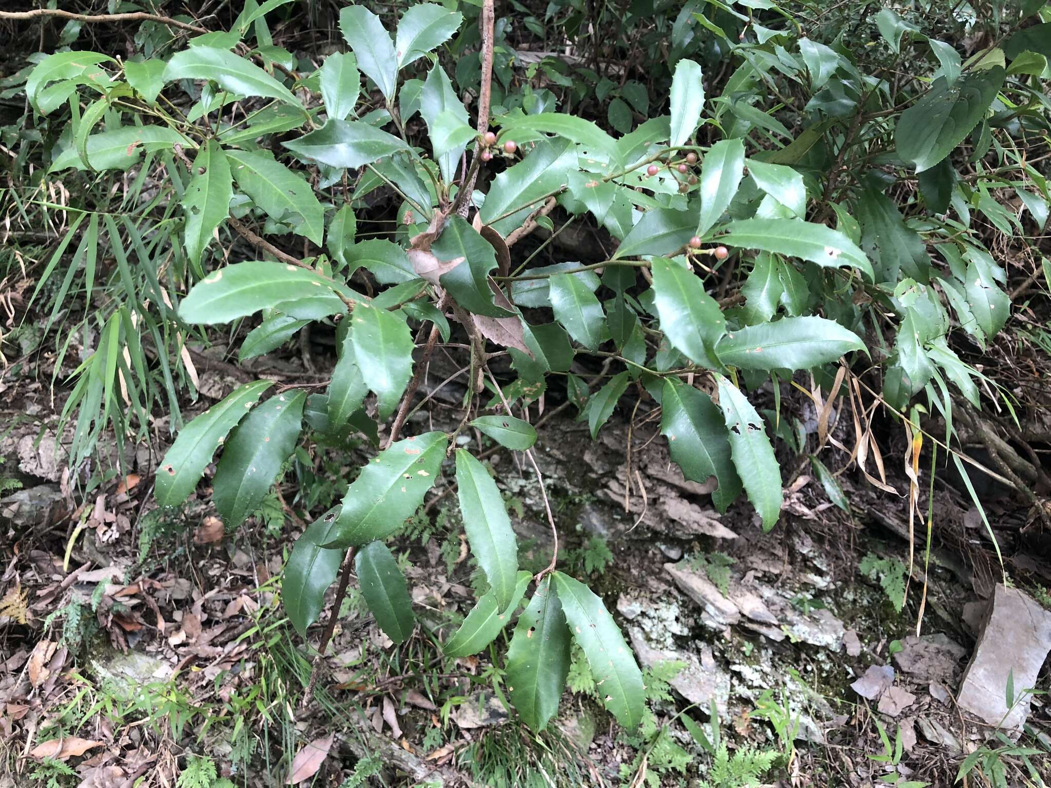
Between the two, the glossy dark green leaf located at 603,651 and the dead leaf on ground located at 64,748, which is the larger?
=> glossy dark green leaf
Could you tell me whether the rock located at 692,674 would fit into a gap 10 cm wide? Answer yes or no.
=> Yes
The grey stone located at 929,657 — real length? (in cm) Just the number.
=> 7.6
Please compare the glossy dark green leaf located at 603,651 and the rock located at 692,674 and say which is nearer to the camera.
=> glossy dark green leaf
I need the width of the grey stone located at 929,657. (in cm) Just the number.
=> 4.8
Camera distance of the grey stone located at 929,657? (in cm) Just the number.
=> 76.8
